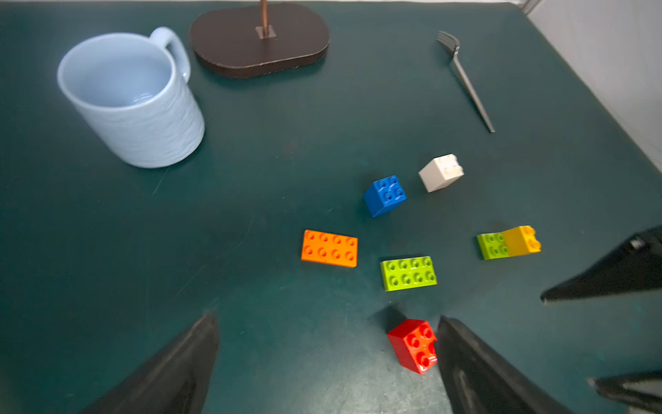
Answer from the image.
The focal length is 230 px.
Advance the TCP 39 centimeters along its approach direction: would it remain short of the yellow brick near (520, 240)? No.
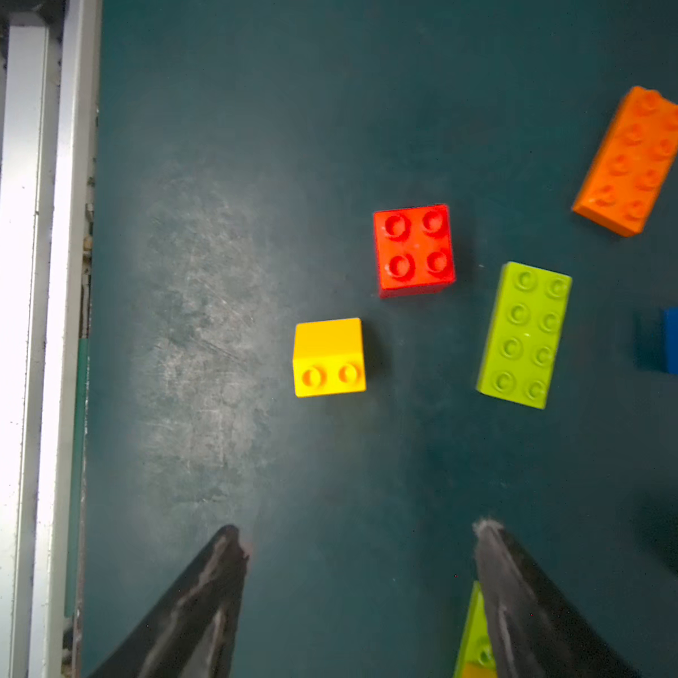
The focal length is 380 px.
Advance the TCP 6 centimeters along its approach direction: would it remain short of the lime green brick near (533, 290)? Yes.
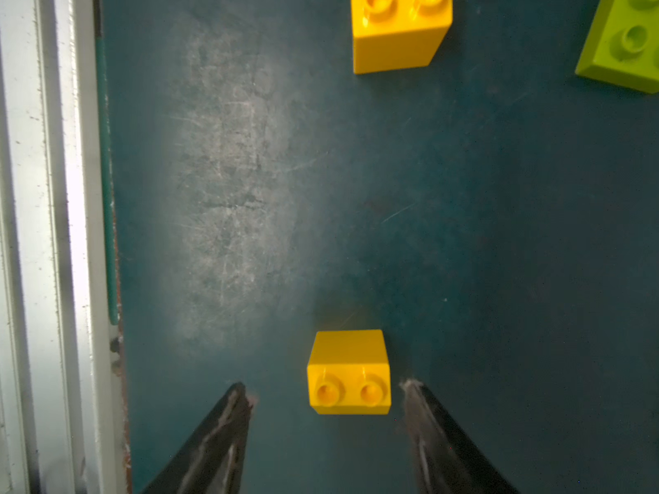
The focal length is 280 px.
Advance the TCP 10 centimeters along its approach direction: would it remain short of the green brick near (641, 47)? No.
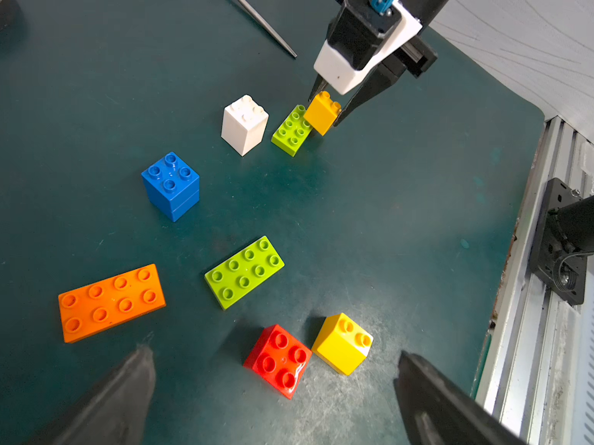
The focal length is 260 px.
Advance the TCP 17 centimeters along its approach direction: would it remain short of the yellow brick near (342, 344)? No.
